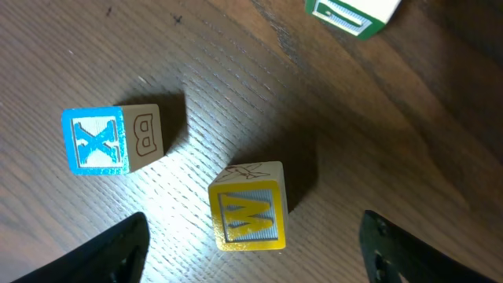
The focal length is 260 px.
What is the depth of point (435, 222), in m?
0.122
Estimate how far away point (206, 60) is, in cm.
12.7
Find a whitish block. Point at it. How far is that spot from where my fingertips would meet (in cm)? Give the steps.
Where the fingertips would meet: pixel (248, 234), depth ≈ 9.5 cm
Whitish block: pixel (112, 134), depth ≈ 10.8 cm
Forward = object depth - fingertip depth = 10.8 - 9.5 = 1.3 cm
Right of the fingertips ≈ -5.8 cm
Down from the fingertips ≈ -3.8 cm
Distance = sqrt(forward^2 + right^2 + down^2) = sqrt(1.3^2 + (-5.8)^2 + (-3.8)^2) = 7.1 cm
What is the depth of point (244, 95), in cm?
12.7
